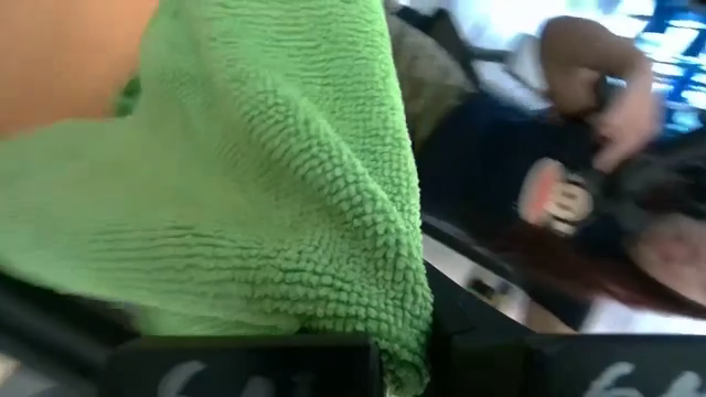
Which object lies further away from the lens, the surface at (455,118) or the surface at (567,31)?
the surface at (455,118)
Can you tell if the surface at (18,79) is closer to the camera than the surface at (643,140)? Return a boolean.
true
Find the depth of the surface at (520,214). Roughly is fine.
62 cm
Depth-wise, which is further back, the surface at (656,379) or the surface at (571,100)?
the surface at (571,100)
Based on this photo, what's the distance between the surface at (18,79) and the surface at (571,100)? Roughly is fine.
58 cm
